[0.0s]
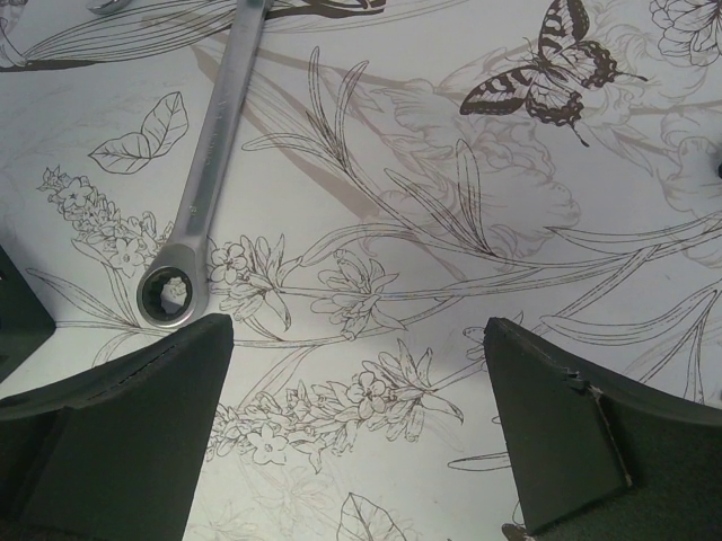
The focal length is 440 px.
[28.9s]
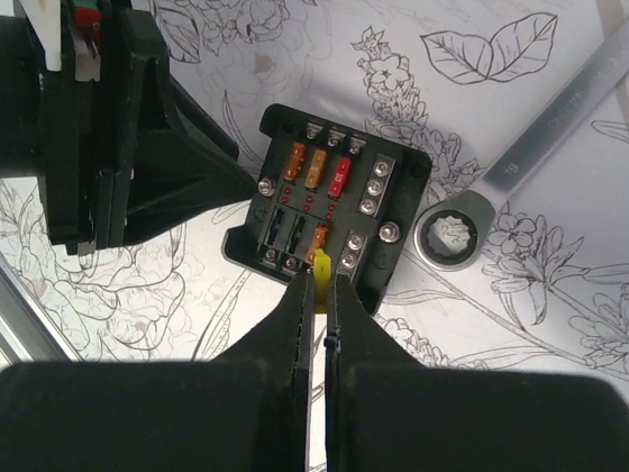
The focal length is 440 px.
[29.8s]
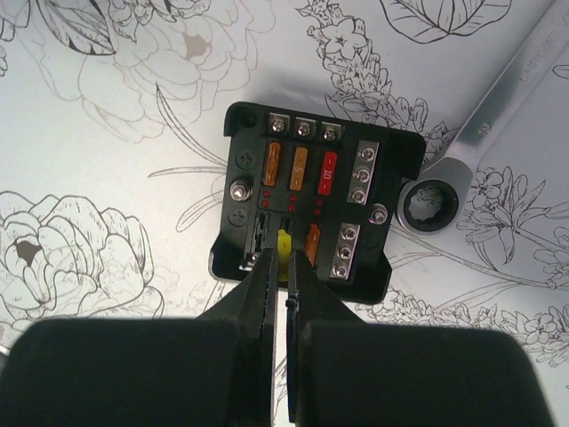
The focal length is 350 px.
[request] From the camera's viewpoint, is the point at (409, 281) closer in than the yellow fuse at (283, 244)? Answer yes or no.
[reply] No
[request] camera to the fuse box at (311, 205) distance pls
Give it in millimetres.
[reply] 165
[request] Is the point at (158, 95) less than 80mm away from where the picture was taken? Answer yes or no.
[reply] No
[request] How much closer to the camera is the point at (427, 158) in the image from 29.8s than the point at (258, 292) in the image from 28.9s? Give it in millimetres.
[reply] 81
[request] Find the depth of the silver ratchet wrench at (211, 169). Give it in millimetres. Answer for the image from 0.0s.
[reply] 244
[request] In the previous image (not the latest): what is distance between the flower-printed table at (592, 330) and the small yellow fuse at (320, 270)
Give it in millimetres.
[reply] 166
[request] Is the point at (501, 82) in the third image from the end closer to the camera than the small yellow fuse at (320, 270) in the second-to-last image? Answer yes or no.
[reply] No
